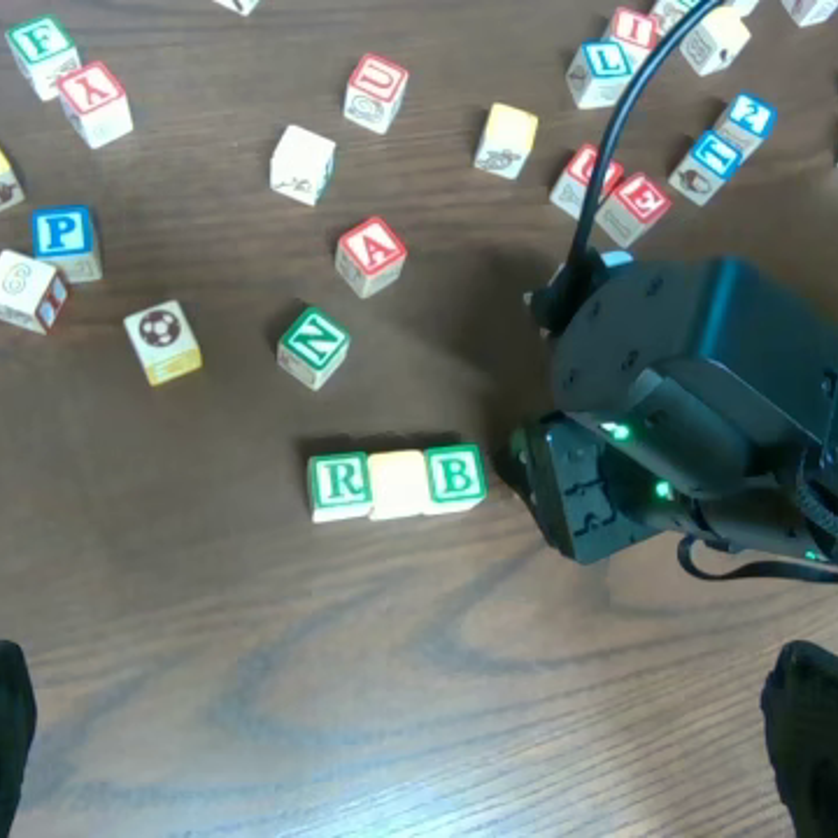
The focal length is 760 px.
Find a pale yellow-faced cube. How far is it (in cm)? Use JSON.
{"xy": [508, 140], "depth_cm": 47.6}
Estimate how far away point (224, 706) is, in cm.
37.9
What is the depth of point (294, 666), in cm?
39.0
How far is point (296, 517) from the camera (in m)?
0.413
